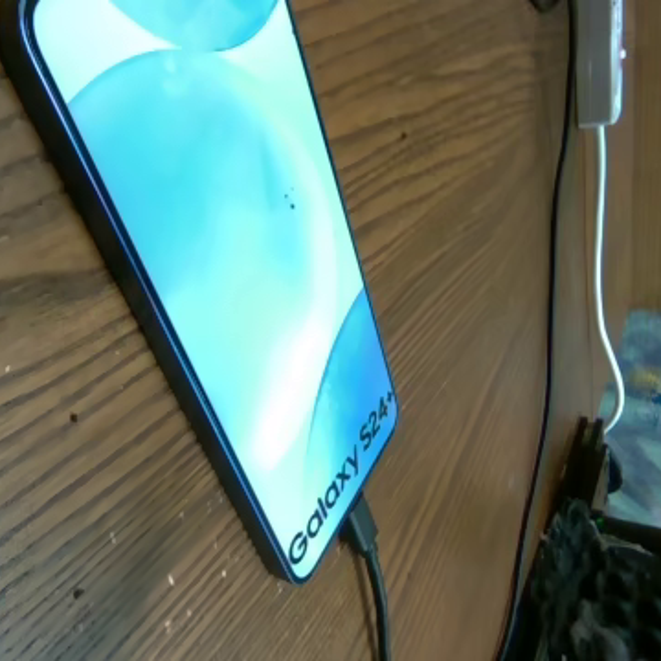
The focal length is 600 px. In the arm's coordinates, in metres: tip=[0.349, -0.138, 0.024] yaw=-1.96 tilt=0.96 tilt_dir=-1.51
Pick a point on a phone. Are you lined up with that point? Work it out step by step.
Phone: pixel (162, 83)
Spot straight below the gripper: (107, 488)
Error right in the picture ≈ 0.008 m
Error up in the picture ≈ 0.079 m
Picture right, in the arm's axes = (cos(yaw), sin(yaw)) = (cos(-1.96), sin(-1.96)) = (-0.379, -0.925)
Picture up, in the arm's axes = (-sin(yaw), cos(yaw)) = (0.925, -0.379)
Move = error right × picture right + error up × picture up = 0.008 × (-0.379, -0.925) + 0.079 × (0.925, -0.379) = (0.070, -0.037) m
Goal = tip + move = (0.349, -0.138) + (0.070, -0.037) = (0.419, -0.175) m
Distance to move = √(0.070² + (-0.037)²) = 0.079 m
Lined up (within 0.02 m)? 0.079 ≥ 0.02, so no
